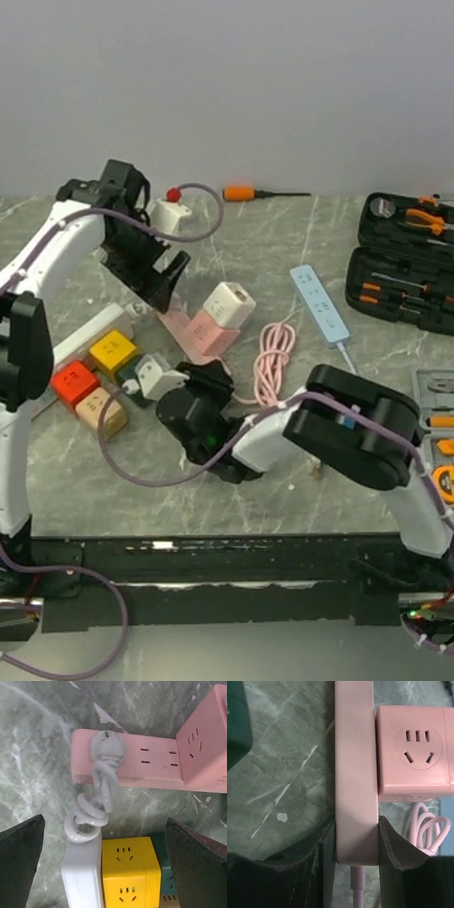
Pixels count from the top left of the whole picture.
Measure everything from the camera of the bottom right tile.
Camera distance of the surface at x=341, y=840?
0.127 meters

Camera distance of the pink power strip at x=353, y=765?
0.131 meters

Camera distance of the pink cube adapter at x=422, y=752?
0.122 meters

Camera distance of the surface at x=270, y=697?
0.141 meters

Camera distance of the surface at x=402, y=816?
0.234 meters

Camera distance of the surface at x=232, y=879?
0.040 meters

